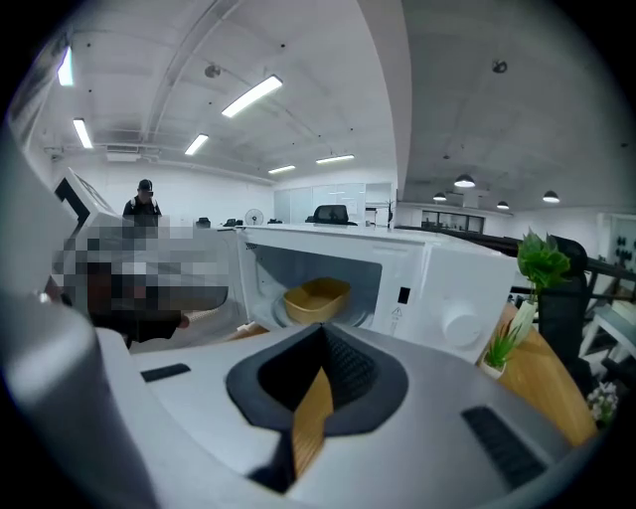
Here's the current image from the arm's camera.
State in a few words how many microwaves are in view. One microwave
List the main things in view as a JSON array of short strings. ["microwave", "tan container", "green plants", "wooden table", "office chairs", "ceiling lights", "person in a black cap", "gripper"]
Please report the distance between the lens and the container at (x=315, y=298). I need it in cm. 41 centimetres
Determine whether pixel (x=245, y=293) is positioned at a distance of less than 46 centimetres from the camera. yes
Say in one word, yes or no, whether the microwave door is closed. No
